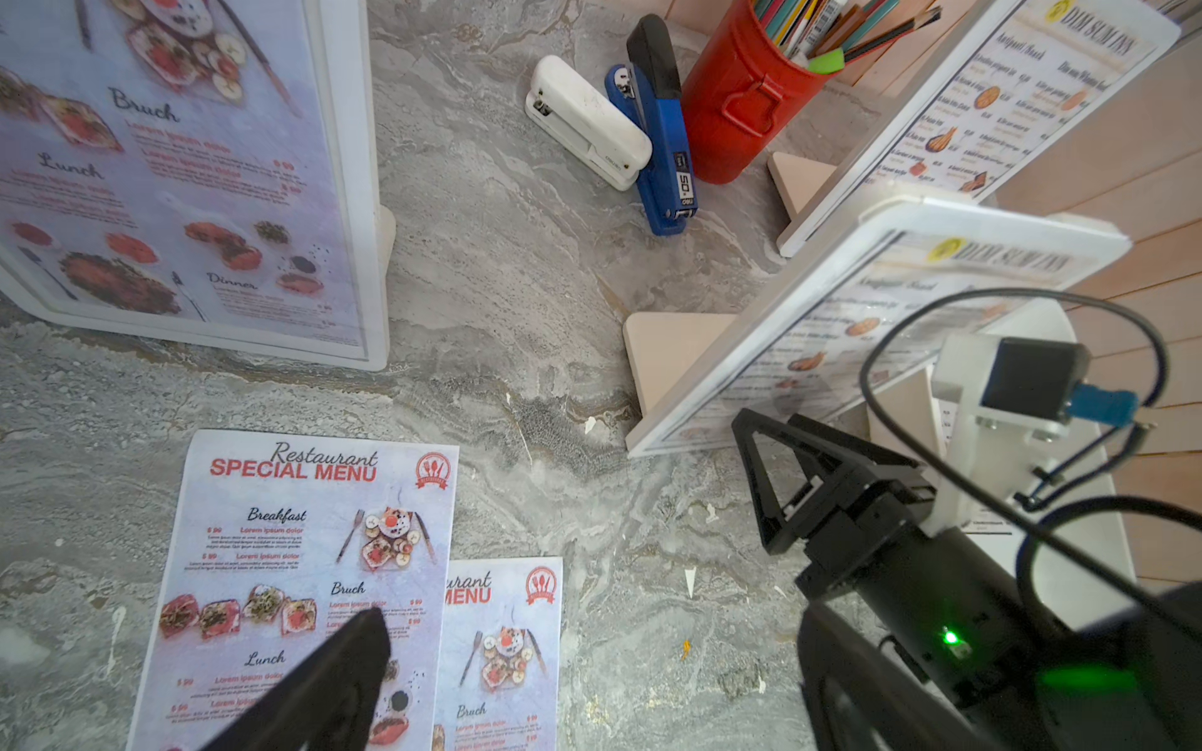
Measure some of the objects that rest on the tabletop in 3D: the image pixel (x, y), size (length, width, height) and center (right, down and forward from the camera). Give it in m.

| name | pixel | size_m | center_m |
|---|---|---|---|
| white stapler | [559, 100] | [0.102, 0.030, 0.037] | [-0.012, -0.179, 0.337] |

